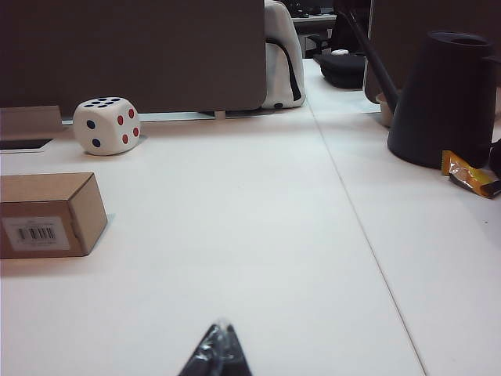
- Which direction, left or right, aligns the end effector with the brown cardboard box located at (52, 215)?
- Left
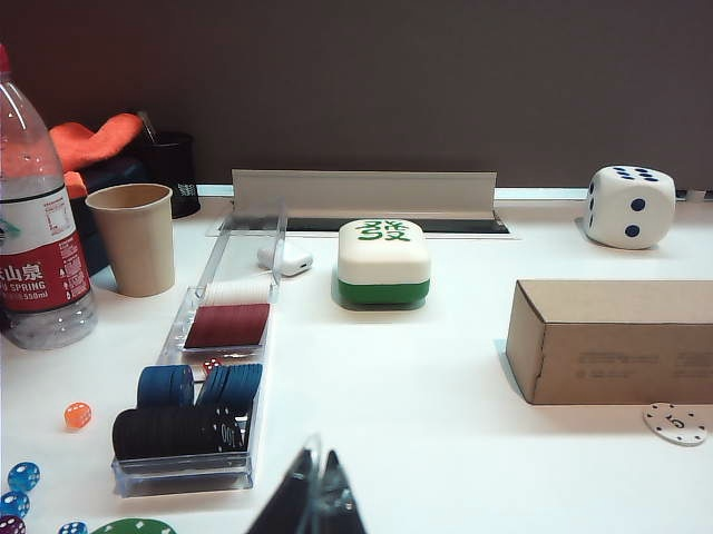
- Which direction, left or right, aligns the end effector with the brown cardboard box located at (591, 342)?
- Right
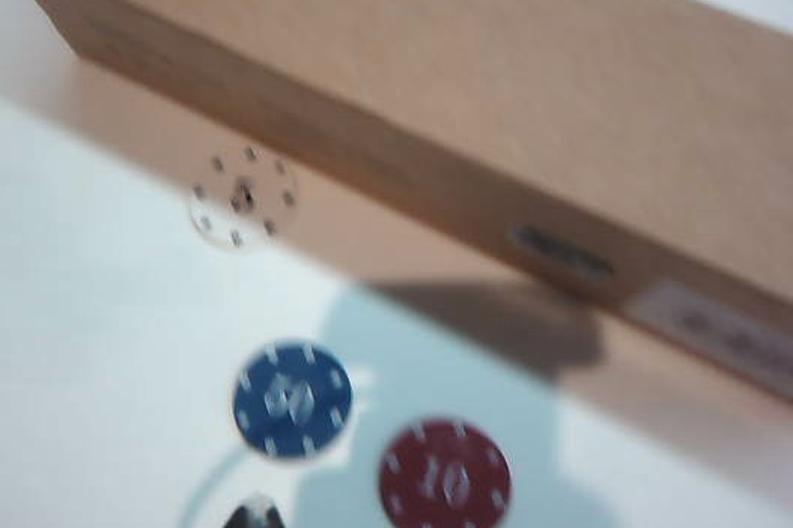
- Which direction, left or right, aligns the end effector with the rectangular box located at (577, 118)?
- Right
